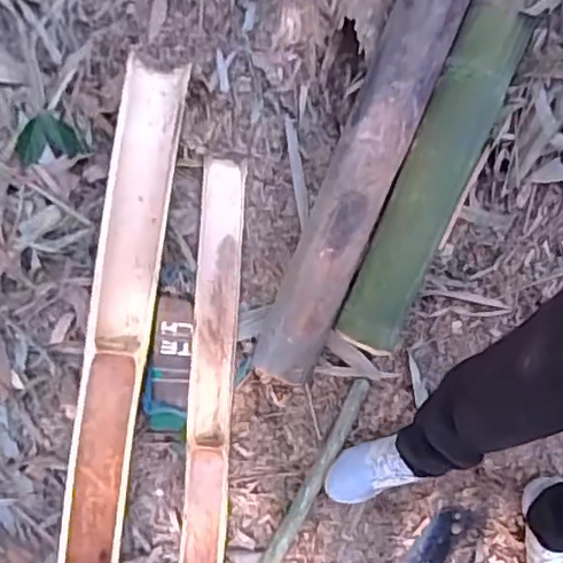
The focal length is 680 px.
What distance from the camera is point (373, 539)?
1190 mm

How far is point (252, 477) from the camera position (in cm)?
123.1

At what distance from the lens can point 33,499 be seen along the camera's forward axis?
1299 mm

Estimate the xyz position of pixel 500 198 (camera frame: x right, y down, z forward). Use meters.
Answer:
(0.397, -0.144, 1.234)

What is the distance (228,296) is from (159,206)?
0.204 meters

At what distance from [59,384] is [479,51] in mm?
938

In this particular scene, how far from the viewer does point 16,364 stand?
131.7cm

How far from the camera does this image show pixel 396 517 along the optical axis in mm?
1196

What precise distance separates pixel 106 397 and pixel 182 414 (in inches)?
5.62

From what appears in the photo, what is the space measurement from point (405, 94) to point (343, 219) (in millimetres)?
214

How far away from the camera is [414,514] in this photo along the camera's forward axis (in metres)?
1.192

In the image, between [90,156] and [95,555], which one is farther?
[90,156]

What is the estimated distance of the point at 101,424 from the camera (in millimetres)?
1253

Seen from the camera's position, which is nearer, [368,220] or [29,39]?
[368,220]

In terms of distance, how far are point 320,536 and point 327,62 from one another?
86.0 cm

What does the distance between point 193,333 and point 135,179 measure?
29.4 cm

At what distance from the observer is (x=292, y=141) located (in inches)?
51.70

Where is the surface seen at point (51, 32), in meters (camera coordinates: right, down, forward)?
(-0.412, -0.438, 1.381)

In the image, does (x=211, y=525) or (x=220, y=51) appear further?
(x=220, y=51)

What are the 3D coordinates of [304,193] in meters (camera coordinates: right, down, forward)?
(0.047, -0.155, 1.301)

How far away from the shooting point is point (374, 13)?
1199mm
